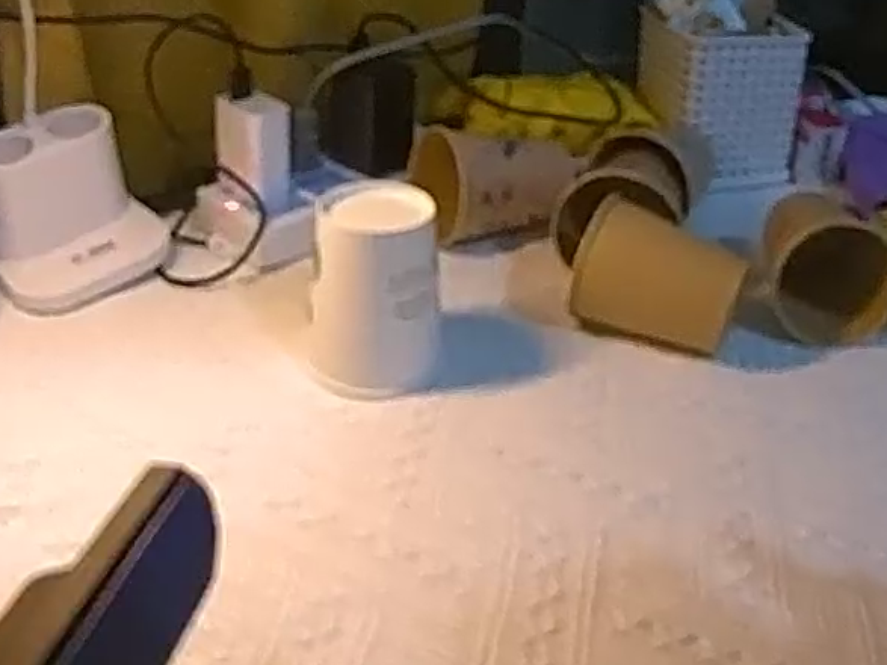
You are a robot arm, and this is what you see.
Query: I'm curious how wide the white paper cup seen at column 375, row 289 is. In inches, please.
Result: 2.3 inches
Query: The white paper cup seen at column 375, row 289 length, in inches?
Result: 4.0 inches
